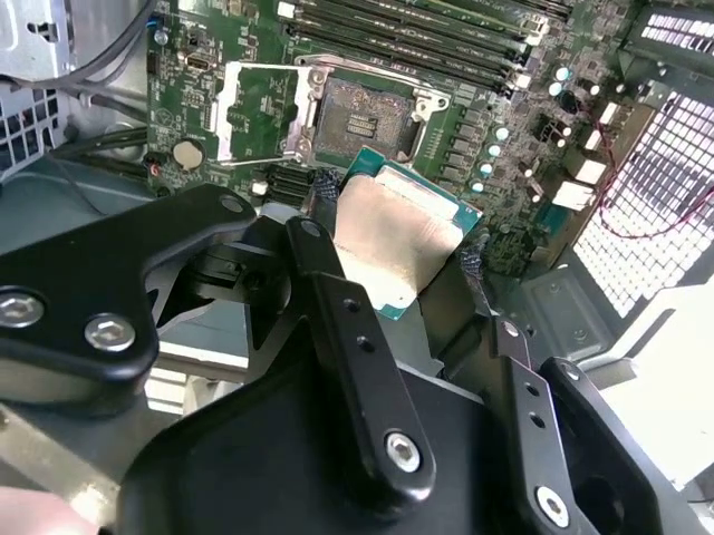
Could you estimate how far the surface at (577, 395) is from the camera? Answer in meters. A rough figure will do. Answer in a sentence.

The distance between the lens and the surface at (577, 395) is 0.10 m.

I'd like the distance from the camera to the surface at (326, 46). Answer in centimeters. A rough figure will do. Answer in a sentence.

Seen from the camera, the surface at (326, 46) lies at a depth of 27 cm.

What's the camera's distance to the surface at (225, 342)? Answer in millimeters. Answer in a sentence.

From the viewpoint of this photo, the surface at (225, 342) is 227 mm away.

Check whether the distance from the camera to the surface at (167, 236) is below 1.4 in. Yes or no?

No

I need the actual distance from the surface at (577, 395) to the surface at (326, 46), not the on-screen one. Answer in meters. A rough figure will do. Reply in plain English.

Straight-line distance, the surface at (577, 395) to the surface at (326, 46): 0.25 m.

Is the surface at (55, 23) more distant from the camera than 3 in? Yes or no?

Yes

